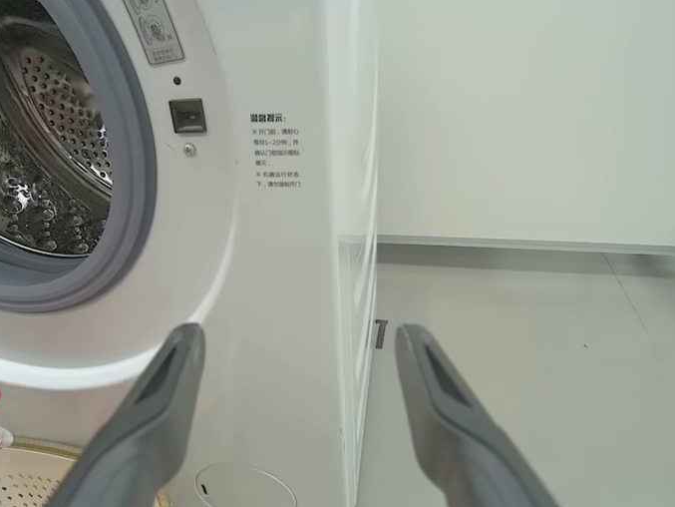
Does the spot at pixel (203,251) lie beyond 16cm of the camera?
yes

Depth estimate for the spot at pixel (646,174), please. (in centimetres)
86.6cm

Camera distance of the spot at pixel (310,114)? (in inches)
10.9in

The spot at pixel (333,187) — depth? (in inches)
11.8in

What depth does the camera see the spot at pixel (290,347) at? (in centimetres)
36.2cm

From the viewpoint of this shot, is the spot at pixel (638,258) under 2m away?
yes

